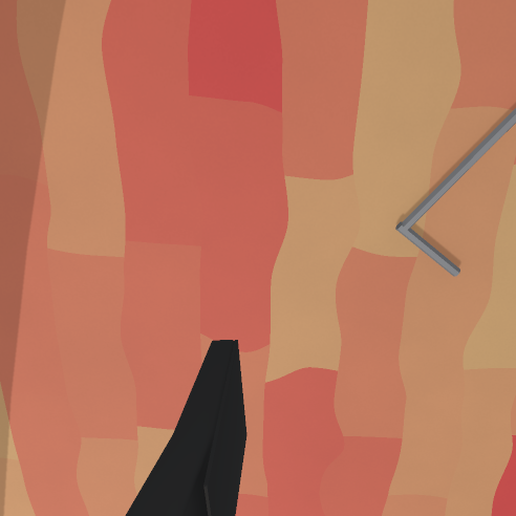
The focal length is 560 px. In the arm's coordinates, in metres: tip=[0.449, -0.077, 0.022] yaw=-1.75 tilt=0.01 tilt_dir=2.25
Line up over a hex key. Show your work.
Hex key: at (475, 156)
Going straight down, the gripper lands at: (426, 215)
Offset right in the picture: about 0.013 m
Offset up in the picture: about 0.021 m
Picture right, in the arm's axes = (cos(yaw), sin(yaw)) = (cos(-1.75), sin(-1.75)) = (-0.178, -0.984)
Picture up, in the arm's axes = (-sin(yaw), cos(yaw)) = (0.984, -0.178)
Move = offset right * picture right + offset up * picture up = 0.013 * (-0.178, -0.984) + 0.021 * (0.984, -0.178) = (0.018, -0.017) m
Goal = tip + move = (0.449, -0.077) + (0.018, -0.017) = (0.467, -0.094) m
Length of the move = sqrt(0.018^2 + (-0.017)^2) = 0.025 m
Lined up before the move (within 0.02 m)? 0.025 >= 0.02, so no
